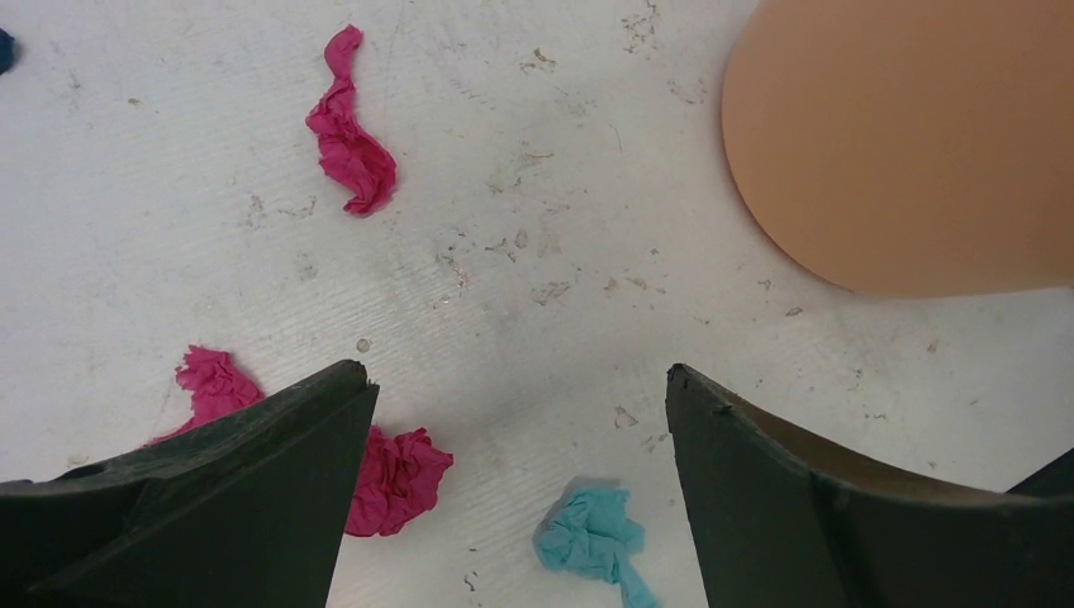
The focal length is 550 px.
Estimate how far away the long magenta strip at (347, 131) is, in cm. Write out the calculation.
True span ≈ 9.3 cm
Edge pixels: (326, 46), (368, 213)
Apparent span = √((368 − 326)² + (213 − 46)²) = 172 px
Depth = focal length × true span / apparent span = 550 × 9.3 / 172 = 29.7 cm
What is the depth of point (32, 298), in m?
0.25
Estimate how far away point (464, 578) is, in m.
0.27
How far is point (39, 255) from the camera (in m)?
0.26
